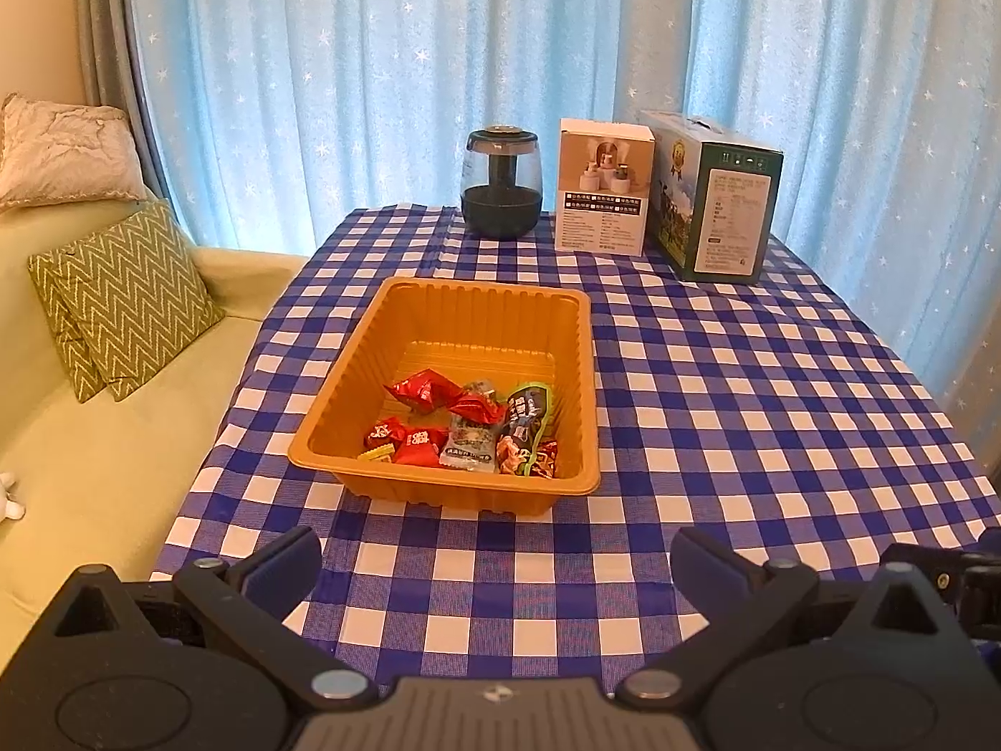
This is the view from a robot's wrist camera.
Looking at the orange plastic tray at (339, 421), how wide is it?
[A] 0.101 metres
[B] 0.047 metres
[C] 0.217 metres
[C]
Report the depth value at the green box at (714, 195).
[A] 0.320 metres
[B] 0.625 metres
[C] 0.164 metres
[B]
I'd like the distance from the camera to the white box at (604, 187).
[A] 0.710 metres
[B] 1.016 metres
[A]
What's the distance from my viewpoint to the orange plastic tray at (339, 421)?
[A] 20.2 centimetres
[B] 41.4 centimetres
[B]
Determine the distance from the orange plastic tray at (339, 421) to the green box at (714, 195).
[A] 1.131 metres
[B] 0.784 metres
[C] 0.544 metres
[C]
